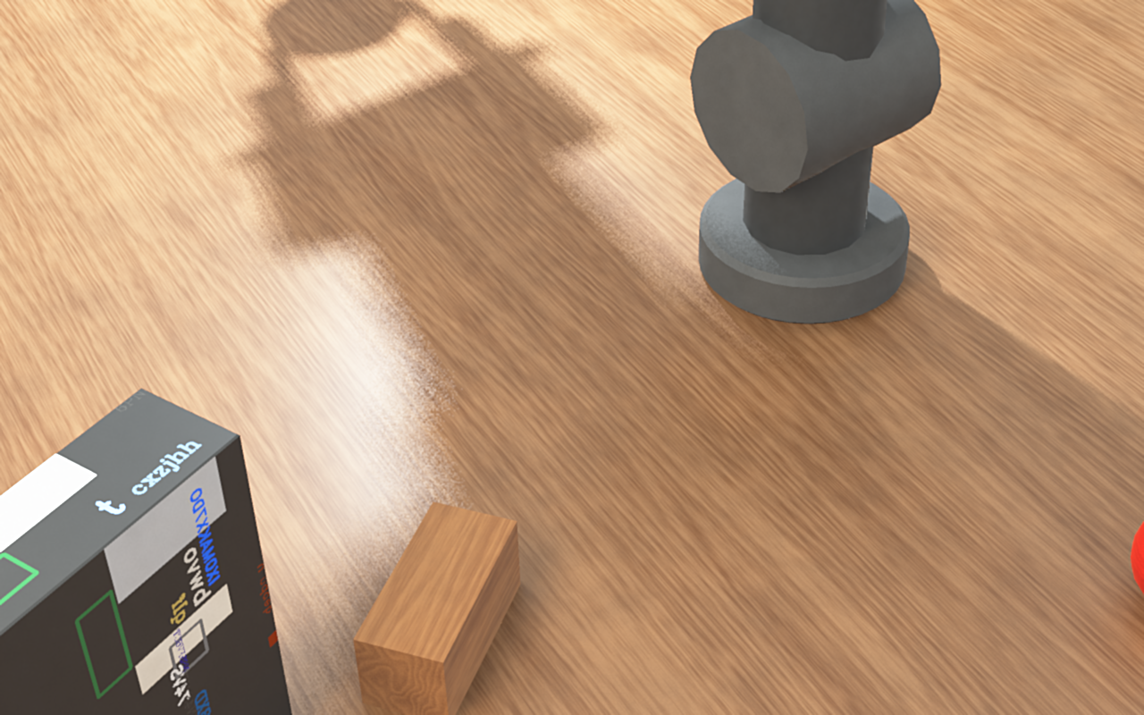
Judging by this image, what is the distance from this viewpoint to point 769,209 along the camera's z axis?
1076mm

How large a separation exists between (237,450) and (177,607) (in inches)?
2.74

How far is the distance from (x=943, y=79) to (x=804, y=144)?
0.355 m

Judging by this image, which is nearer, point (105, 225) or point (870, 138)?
point (870, 138)

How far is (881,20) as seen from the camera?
100.6 cm

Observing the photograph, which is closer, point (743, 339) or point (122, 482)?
point (122, 482)

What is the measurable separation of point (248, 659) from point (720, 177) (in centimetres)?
55.4

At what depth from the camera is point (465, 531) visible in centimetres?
89.1

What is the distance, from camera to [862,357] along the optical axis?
3.487ft

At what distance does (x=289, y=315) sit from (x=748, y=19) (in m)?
0.335

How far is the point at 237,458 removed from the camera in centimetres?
73.1

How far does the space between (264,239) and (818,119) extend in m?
0.388

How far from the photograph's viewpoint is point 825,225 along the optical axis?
107.2 cm

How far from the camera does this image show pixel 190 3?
4.677 feet

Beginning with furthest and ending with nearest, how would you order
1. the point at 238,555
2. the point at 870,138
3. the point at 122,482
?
1. the point at 870,138
2. the point at 238,555
3. the point at 122,482

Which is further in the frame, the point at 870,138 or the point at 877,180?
the point at 877,180

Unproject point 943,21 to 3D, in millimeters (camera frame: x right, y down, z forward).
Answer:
(288, -261, 1377)

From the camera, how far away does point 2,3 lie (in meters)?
1.432

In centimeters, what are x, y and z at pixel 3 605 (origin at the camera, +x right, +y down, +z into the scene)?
(-21.0, 9.2, 65.6)

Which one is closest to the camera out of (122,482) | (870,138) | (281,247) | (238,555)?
(122,482)

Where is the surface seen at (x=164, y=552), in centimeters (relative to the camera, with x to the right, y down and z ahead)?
(-16.3, 7.8, 71.1)

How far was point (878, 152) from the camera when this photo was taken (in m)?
1.236

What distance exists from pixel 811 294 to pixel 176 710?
0.480m
